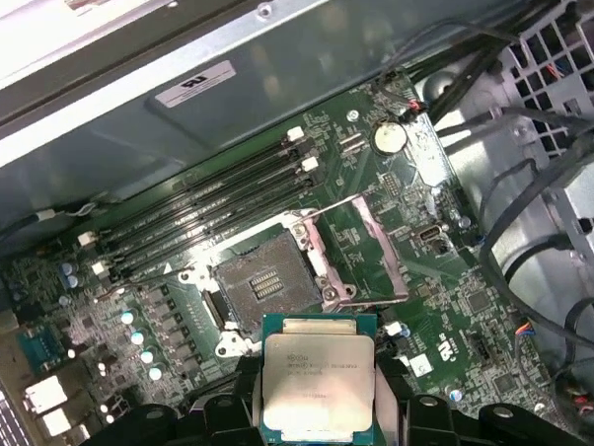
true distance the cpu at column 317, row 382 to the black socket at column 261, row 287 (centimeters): 11.7
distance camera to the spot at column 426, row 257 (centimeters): 25.8
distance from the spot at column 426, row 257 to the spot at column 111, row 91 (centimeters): 21.2
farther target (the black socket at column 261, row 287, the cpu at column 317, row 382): black socket
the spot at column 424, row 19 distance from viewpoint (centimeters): 19.1
